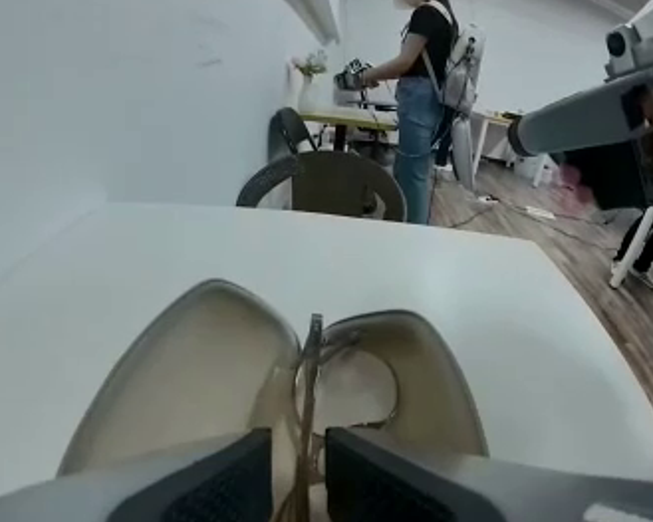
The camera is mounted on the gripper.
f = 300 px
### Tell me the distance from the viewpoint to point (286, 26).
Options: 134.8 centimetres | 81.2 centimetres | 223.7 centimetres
134.8 centimetres

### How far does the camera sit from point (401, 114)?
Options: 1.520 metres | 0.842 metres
1.520 metres

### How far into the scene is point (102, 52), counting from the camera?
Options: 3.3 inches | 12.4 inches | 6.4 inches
12.4 inches

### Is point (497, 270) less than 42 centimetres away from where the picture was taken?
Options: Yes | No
Yes

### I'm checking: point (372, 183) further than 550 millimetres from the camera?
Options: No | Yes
Yes

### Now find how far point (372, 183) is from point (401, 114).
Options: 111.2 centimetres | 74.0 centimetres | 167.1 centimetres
74.0 centimetres

